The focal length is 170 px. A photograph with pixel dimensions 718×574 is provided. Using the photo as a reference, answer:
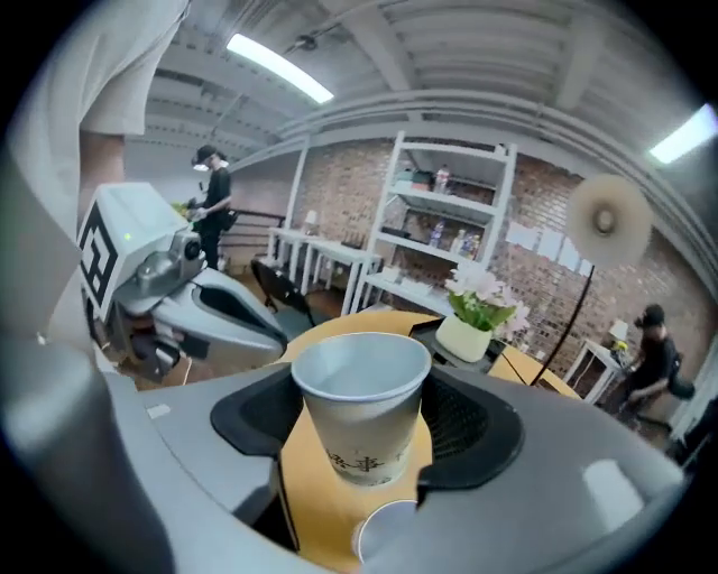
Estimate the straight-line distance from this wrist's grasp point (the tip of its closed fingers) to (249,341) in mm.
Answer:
75

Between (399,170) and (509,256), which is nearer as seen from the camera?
(509,256)

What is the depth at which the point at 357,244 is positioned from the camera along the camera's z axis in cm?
229.9

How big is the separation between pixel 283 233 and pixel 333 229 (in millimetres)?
764

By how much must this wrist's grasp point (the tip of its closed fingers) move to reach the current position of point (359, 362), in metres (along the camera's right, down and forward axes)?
(0.006, 0.001, 0.002)

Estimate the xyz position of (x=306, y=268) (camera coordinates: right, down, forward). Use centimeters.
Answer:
(-70.0, -19.0, 211.2)

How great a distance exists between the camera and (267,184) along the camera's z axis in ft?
11.404

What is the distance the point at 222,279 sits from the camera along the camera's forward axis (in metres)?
0.138

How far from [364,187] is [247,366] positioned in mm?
2460

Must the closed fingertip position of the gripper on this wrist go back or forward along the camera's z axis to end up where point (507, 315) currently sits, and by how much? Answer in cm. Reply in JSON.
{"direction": "forward", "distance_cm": 17.6}

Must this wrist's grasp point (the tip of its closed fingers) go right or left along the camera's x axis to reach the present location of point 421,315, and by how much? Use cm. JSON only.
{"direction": "right", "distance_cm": 25.9}

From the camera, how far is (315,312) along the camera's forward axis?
1.934 metres

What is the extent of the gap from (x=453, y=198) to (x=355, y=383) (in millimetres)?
1401

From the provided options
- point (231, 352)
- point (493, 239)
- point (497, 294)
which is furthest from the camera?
point (493, 239)

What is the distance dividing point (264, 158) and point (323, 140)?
2.333 metres

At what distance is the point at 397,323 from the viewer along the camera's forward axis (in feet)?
1.874

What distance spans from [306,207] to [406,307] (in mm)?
2366

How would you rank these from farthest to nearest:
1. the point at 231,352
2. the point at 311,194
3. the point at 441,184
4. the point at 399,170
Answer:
the point at 311,194 → the point at 399,170 → the point at 441,184 → the point at 231,352

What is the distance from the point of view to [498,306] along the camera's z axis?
30.1 cm

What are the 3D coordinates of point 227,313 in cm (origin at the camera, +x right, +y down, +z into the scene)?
(-12.3, 2.8, 13.0)

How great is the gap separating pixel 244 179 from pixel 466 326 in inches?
257.42

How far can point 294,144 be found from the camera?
279.1cm

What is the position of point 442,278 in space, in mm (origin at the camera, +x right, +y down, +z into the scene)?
(900, -52, 1770)

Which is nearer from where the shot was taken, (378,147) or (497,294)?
(497,294)

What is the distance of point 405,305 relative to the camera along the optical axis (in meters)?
2.037

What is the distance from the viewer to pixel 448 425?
0.063m

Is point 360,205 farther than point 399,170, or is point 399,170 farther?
point 360,205
